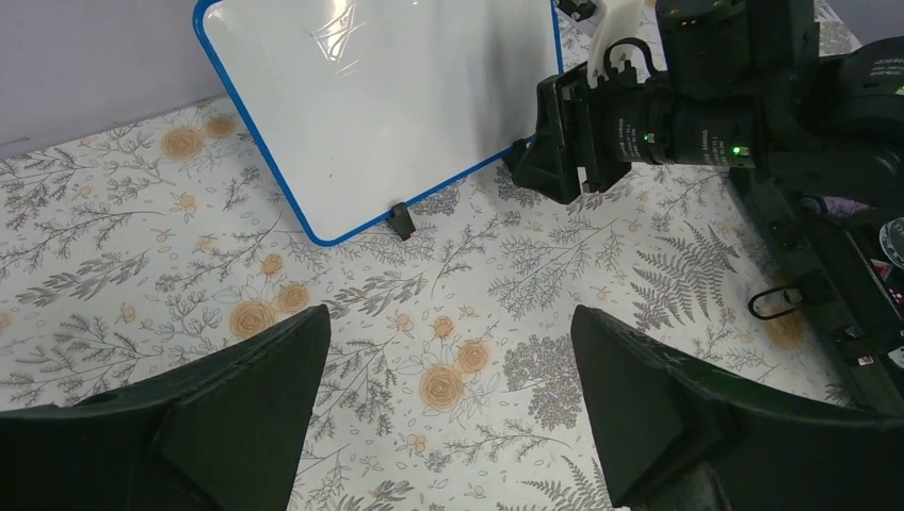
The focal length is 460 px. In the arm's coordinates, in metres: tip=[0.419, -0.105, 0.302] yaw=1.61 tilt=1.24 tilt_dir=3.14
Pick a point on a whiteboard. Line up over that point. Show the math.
Whiteboard: at (373, 106)
Spot straight below the gripper: (414, 393)
Gap right in the picture ≈ -0.045 m
Gap up in the picture ≈ 0.224 m
Picture right, in the arm's axes = (cos(yaw), sin(yaw)) = (cos(1.61), sin(1.61)) = (-0.039, 0.999)
Picture up, in the arm's axes = (-sin(yaw), cos(yaw)) = (-0.999, -0.039)
Move = gap right × picture right + gap up × picture up = -0.045 × (-0.039, 0.999) + 0.224 × (-0.999, -0.039) = (-0.222, -0.054) m
Goal = tip + move = (0.419, -0.105) + (-0.222, -0.054) = (0.197, -0.159) m
Distance to move = √((-0.222)² + (-0.054)²) = 0.228 m
Already lined up (within 0.02 m)? 0.228 ≥ 0.02, so no
